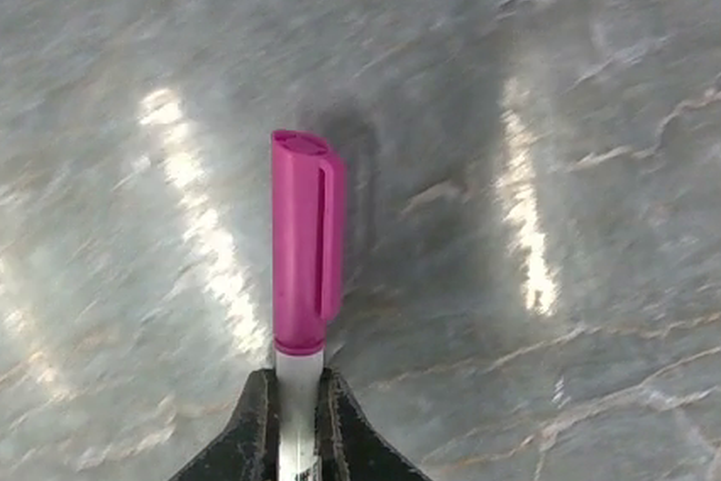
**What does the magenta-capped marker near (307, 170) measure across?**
About 1.3 centimeters across.

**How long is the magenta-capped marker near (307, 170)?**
Looks like 4.4 centimeters.

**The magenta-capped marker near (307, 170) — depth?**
11.9 centimeters from the camera.

